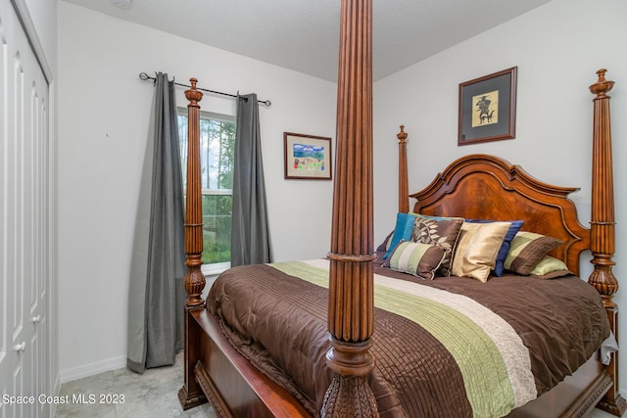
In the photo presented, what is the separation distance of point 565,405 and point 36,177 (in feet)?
9.46

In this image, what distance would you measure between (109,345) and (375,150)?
10.8 feet

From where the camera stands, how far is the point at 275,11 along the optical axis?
233cm

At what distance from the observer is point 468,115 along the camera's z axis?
2.73m

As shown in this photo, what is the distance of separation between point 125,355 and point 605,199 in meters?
3.60

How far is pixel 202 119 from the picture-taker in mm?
2906

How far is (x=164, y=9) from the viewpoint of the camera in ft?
7.59

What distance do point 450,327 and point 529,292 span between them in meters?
0.76

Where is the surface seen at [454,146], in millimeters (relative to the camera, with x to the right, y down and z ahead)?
(1338, -597, 2869)

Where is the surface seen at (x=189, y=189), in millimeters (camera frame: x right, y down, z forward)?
(-814, -129, 1979)

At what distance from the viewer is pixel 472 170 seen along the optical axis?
2.60 m

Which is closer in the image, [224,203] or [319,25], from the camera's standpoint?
[319,25]

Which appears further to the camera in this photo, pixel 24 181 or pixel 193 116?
pixel 193 116

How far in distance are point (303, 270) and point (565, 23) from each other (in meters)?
2.57

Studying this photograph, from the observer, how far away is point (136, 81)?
2.50 m

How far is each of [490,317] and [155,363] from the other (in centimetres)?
241

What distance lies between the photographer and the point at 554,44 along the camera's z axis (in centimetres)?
222

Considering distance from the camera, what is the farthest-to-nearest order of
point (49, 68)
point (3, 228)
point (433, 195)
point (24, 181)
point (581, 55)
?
point (433, 195), point (581, 55), point (49, 68), point (24, 181), point (3, 228)

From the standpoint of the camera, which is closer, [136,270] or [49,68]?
[49,68]

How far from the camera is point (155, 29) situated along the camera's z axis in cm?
258

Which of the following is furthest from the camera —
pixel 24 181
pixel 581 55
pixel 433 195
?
pixel 433 195

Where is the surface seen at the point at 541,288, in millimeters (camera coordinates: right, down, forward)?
(1234, 430, 1634)

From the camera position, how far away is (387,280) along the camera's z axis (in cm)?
184
